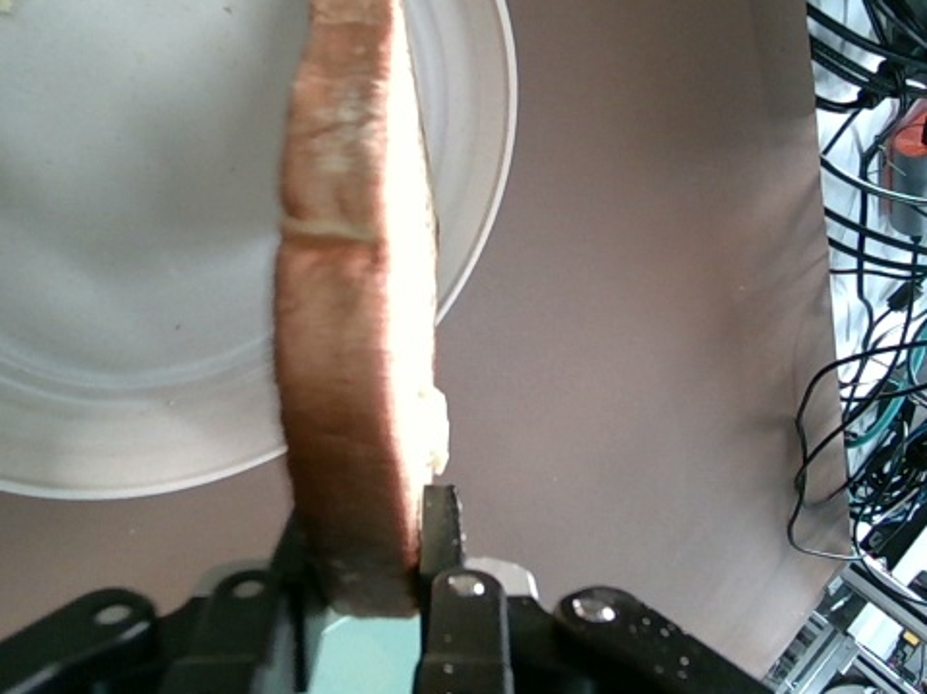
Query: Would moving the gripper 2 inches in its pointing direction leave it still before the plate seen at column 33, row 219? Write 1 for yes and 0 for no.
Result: 0
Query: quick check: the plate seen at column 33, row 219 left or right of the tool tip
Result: left
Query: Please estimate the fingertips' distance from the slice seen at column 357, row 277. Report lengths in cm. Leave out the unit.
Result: 9.2
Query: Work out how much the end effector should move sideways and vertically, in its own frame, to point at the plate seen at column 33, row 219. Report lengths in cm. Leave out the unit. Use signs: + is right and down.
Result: (-9.1, -6.6)
